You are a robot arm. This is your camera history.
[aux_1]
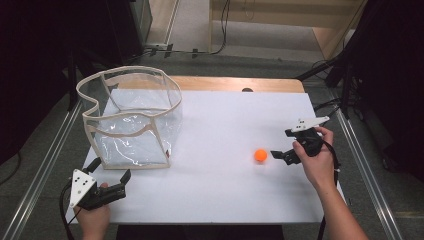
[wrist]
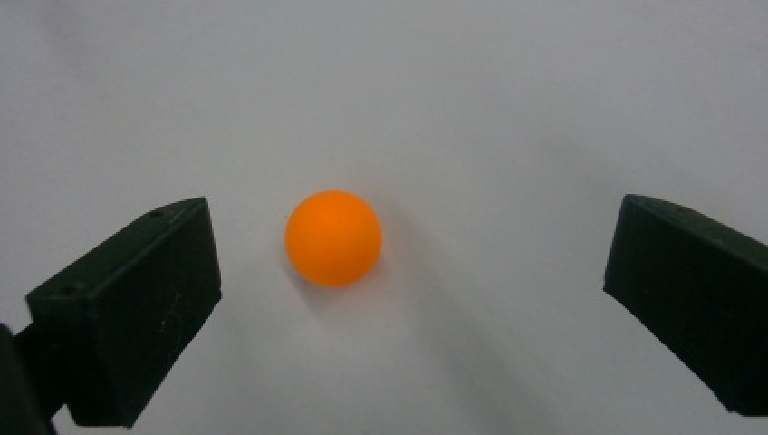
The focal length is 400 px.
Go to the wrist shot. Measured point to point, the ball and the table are 12.4 cm apart.
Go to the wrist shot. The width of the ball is 3.8 cm.
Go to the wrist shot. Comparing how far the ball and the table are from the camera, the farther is the table.
